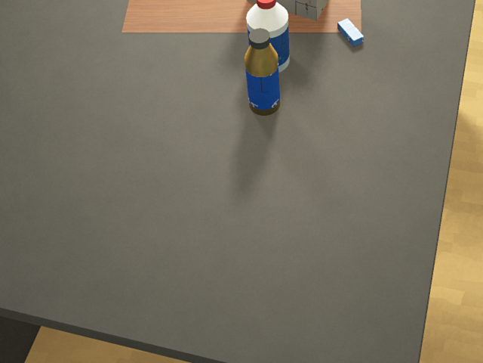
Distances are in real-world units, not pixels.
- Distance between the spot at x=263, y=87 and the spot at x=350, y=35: 0.216 m
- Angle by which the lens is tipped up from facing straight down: 35 degrees
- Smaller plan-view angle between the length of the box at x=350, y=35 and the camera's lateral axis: 63 degrees
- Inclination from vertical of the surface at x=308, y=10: 0 degrees
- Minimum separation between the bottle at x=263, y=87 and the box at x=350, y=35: 0.163 m
